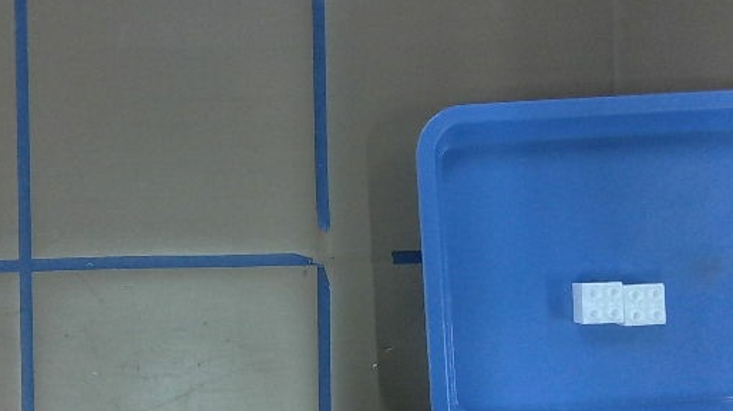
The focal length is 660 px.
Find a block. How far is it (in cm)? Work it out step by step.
Position in the image: (598, 299)
Endpoints: (574, 302), (622, 302)
Span in pixels = 622 − 574 = 48 px
Physical span ≈ 3.7 cm
Depth = focal length × physical span ÷ span in pixels = 660 × 3.7 ÷ 48 = 50.9 cm
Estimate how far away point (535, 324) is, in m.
0.53
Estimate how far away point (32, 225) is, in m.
0.53
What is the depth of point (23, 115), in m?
0.53
